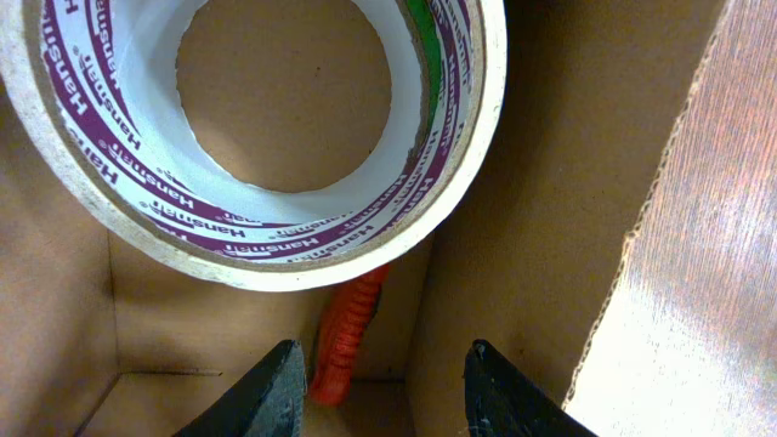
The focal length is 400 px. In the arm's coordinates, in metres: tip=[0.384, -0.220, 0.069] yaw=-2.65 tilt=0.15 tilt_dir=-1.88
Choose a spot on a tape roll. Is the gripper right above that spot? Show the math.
Tape roll: at (255, 238)
Going straight down, the gripper lands at: (367, 234)
Gap right in the picture: about -0.032 m
Gap up in the picture: about 0.025 m
Picture right, in the arm's axes = (cos(yaw), sin(yaw)) = (cos(-2.65), sin(-2.65)) = (-0.882, -0.472)
Picture up, in the arm's axes = (-sin(yaw), cos(yaw)) = (0.472, -0.882)
Move = gap right * picture right + gap up * picture up = -0.032 * (-0.882, -0.472) + 0.025 * (0.472, -0.882) = (0.040, -0.007) m
Target = tip + move = (0.384, -0.220) + (0.040, -0.007) = (0.424, -0.227) m
Length of the move = sqrt(0.040^2 + (-0.007)^2) = 0.041 m
Lined up (within 0.02 m)? 0.041 >= 0.02, so no
